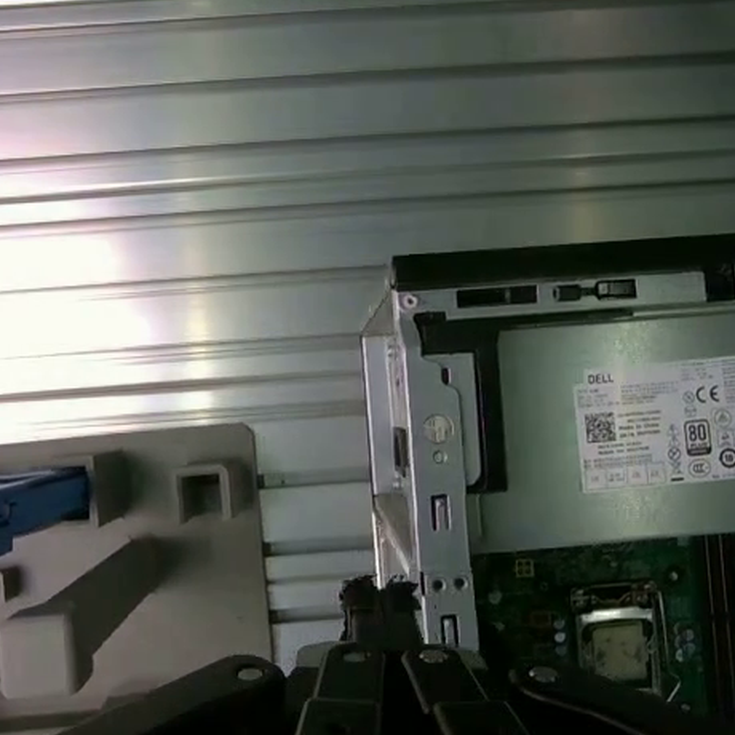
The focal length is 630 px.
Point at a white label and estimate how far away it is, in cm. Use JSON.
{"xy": [700, 421], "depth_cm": 21.8}
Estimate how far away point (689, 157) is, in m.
0.382
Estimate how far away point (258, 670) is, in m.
0.108
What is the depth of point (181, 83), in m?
0.380
